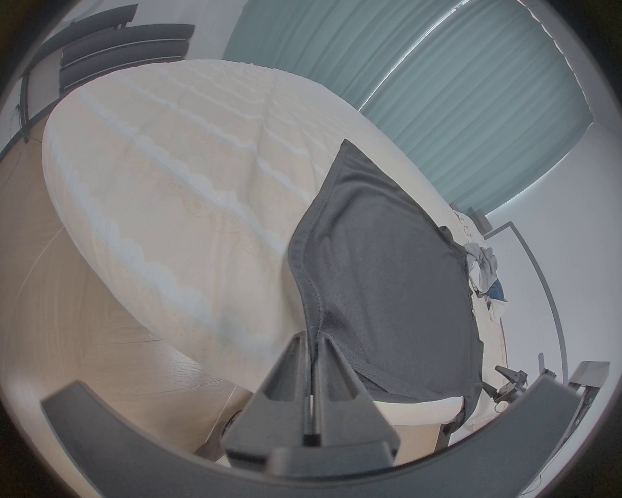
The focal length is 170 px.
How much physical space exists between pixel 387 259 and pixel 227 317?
178 mm

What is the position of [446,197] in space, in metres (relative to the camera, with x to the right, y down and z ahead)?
(1.418, -0.542, 1.417)

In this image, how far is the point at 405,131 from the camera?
1.172 metres

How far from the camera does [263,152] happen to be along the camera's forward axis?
18.0 centimetres

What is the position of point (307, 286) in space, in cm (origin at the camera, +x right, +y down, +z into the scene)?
(-0.2, 2.7, 12.2)

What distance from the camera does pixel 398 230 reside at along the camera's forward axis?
24.2cm

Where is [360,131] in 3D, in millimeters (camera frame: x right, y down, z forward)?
(180, -427, 517)

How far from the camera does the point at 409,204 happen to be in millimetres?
315

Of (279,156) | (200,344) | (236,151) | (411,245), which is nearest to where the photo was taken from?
(200,344)

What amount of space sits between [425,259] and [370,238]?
134 millimetres

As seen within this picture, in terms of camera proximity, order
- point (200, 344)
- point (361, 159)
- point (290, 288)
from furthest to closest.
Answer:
point (361, 159) → point (290, 288) → point (200, 344)

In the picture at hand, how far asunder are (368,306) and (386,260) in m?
0.073

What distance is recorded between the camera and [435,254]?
0.908ft

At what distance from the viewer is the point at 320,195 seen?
18.8 cm

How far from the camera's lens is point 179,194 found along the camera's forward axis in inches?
4.23

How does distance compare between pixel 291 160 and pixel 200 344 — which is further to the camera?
pixel 291 160

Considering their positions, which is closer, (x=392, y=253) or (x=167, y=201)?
(x=167, y=201)

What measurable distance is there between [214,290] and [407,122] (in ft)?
5.773

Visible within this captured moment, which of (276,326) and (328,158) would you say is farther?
(328,158)

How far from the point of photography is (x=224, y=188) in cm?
13.1

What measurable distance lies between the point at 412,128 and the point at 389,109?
25.5 cm

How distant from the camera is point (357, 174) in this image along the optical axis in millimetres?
258

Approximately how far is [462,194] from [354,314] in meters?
2.032
